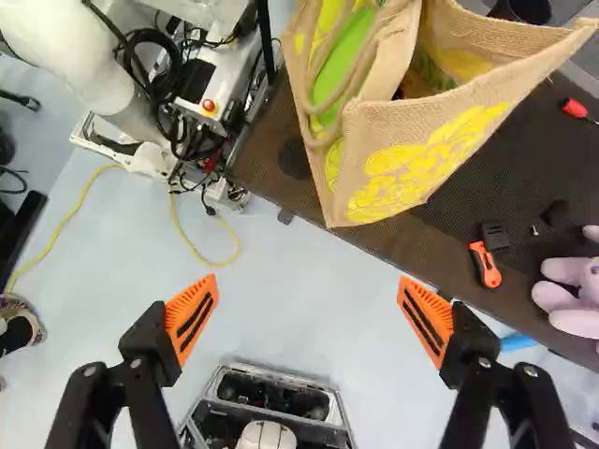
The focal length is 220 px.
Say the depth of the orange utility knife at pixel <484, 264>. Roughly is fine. 0.47 m
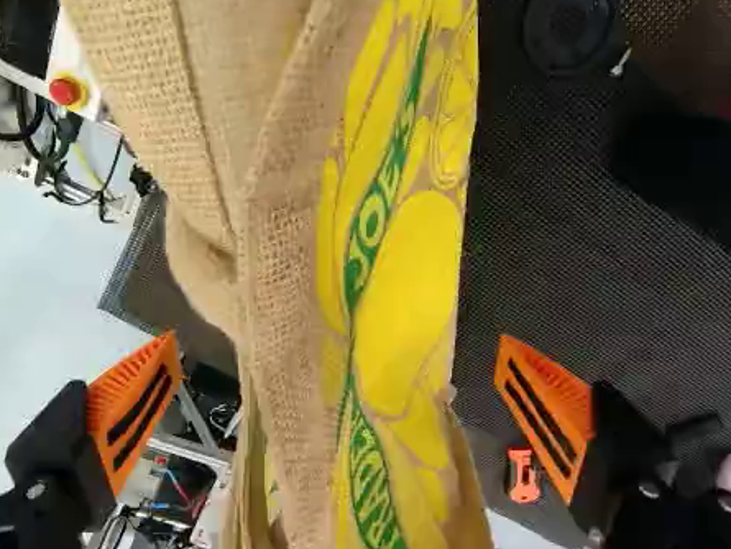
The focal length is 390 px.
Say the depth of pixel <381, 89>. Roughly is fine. 0.13 m
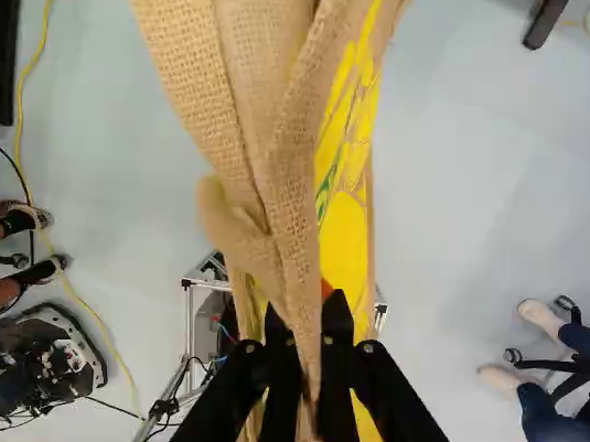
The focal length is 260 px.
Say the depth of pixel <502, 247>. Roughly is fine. 1.17 m
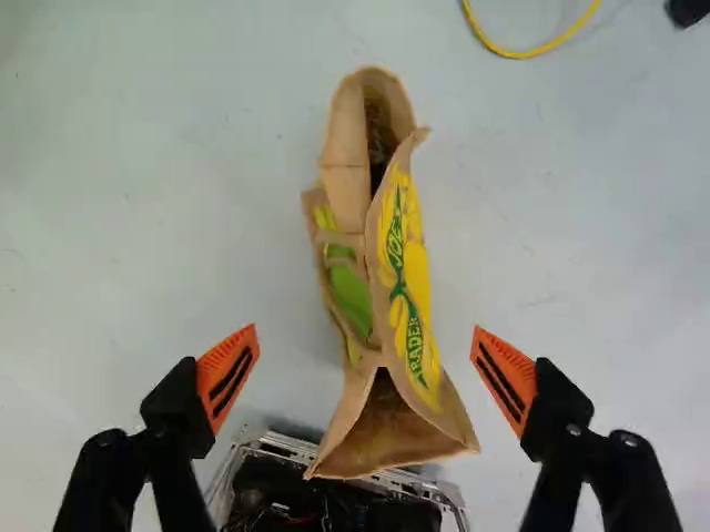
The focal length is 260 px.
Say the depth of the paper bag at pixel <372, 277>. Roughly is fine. 0.30 m
